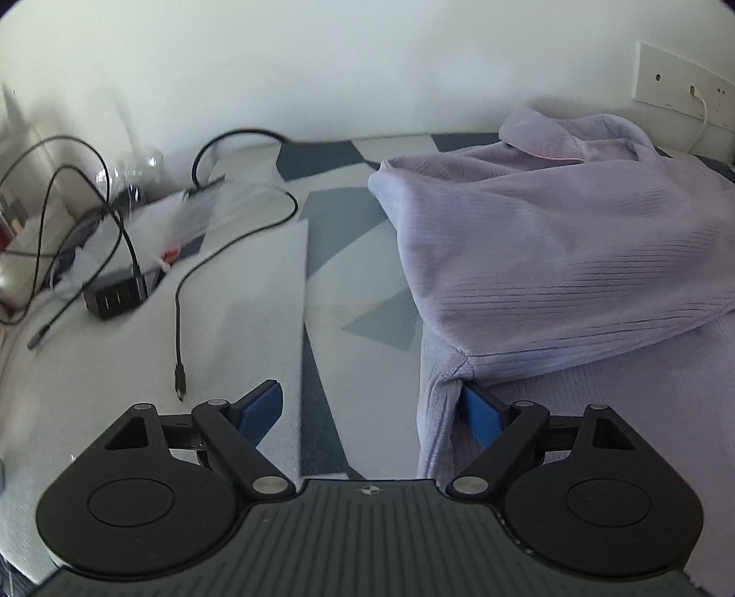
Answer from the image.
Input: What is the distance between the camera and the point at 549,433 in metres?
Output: 0.085
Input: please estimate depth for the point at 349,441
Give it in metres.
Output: 0.163
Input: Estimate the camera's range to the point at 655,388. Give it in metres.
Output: 0.131
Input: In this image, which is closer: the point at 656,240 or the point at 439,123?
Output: point at 656,240
